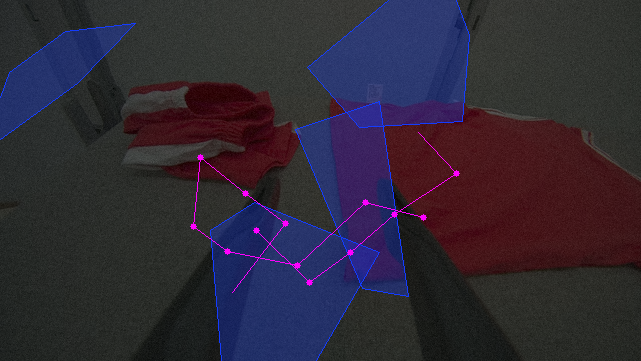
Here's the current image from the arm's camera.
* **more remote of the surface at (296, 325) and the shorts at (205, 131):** shorts at (205, 131)
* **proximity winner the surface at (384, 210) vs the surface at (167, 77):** surface at (384, 210)
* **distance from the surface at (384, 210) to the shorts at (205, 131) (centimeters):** 19.4
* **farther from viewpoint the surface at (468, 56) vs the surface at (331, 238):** surface at (468, 56)
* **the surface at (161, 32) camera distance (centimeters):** 62.6
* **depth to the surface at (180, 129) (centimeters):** 23.2
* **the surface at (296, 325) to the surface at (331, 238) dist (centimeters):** 6.8
